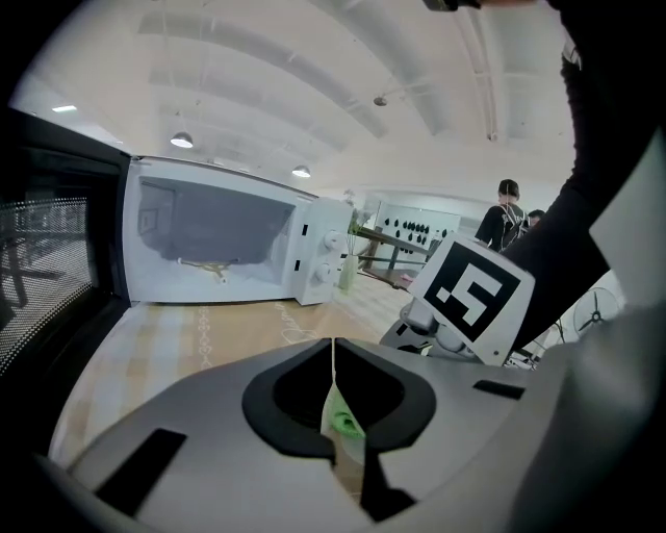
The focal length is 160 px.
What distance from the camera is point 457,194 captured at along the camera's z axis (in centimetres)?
237.9

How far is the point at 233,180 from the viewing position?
0.214 metres

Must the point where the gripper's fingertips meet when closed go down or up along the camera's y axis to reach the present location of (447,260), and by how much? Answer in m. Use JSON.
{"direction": "up", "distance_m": 0.056}

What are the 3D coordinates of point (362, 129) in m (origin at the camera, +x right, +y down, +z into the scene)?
(0.766, -3.328, 3.162)

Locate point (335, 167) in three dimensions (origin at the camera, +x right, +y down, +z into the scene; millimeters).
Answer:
(127, -3099, 4564)

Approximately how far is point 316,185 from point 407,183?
320.8cm

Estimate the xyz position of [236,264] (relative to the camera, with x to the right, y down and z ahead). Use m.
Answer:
(-0.270, 0.002, 0.411)

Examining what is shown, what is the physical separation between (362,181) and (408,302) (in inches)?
163.19

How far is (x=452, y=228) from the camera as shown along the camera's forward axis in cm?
390.0

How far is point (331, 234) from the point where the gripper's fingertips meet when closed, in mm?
244

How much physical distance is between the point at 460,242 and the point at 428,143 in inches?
163.24

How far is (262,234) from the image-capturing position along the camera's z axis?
0.402 m

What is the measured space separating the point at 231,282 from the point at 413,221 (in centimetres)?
552.6

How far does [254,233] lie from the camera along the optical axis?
0.398 metres

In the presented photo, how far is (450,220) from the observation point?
3919 mm

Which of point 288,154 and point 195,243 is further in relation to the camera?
point 288,154

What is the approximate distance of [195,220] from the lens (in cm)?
34.2

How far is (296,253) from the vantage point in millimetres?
335

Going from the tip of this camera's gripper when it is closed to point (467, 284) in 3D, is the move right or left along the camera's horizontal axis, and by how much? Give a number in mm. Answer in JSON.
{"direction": "right", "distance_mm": 82}

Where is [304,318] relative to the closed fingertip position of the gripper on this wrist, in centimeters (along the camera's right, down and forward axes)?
(-6.7, 6.3, 21.8)

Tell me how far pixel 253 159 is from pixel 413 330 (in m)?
6.546

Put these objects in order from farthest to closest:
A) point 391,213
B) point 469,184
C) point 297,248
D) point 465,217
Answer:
1. point 391,213
2. point 465,217
3. point 469,184
4. point 297,248

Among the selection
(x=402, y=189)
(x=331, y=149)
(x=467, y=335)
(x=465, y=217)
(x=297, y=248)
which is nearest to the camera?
(x=467, y=335)

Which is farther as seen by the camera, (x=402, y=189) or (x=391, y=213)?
(x=391, y=213)

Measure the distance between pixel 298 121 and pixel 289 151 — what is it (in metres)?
1.340

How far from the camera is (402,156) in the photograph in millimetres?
3076
